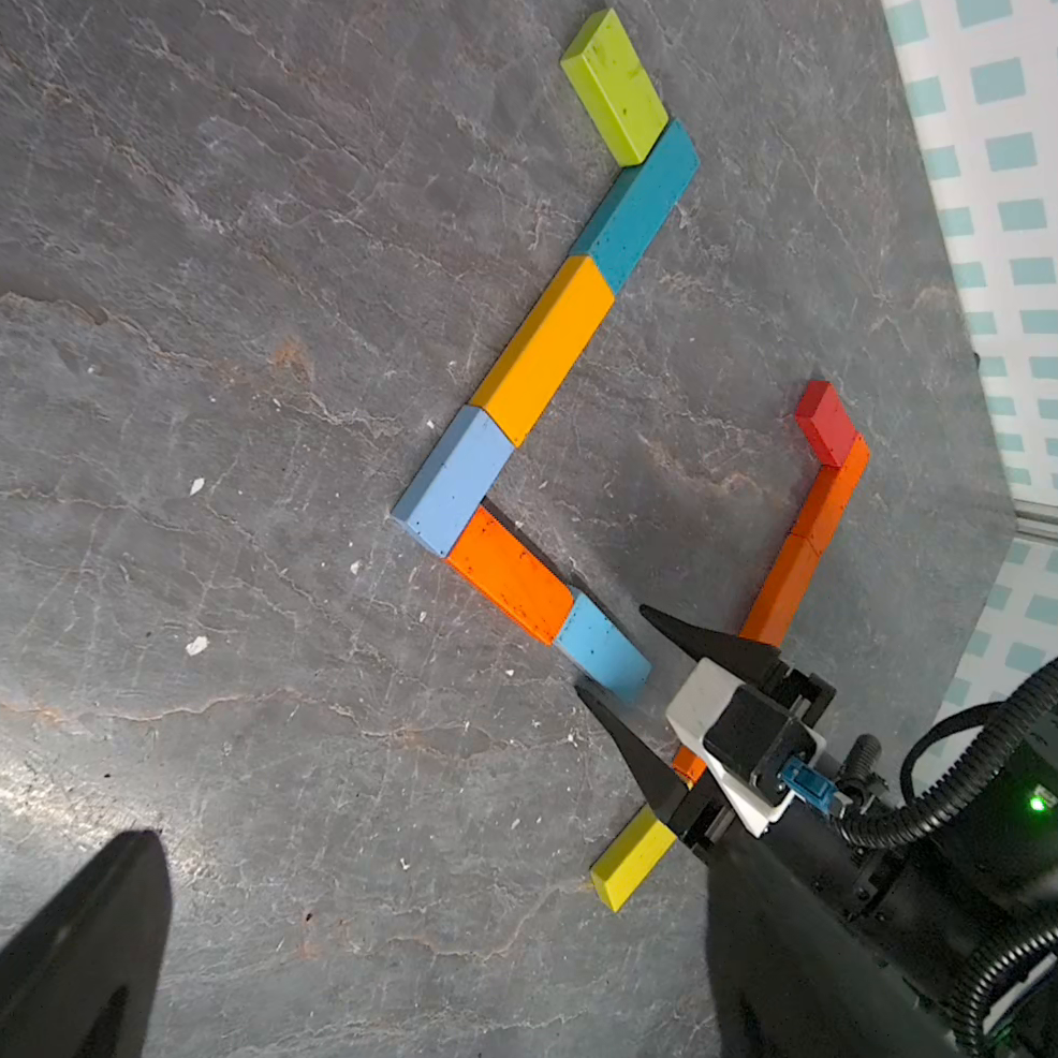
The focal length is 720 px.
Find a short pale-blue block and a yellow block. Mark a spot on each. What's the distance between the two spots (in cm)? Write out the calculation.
Short pale-blue block: pixel (468, 458), depth ≈ 32.4 cm
Yellow block: pixel (546, 347), depth ≈ 34.0 cm
Gap in the image plane ≈ 6.2 cm
Depth gap = 34.0 − 32.4 = 1.6 cm
Distance = √(gap in the image plane² + depth gap²) = √(6.2² + 1.6²) = 6.4 cm
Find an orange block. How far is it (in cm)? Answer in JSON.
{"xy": [489, 557], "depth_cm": 34.3}
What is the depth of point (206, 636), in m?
0.28
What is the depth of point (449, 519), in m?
0.32
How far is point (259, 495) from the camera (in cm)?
28.6
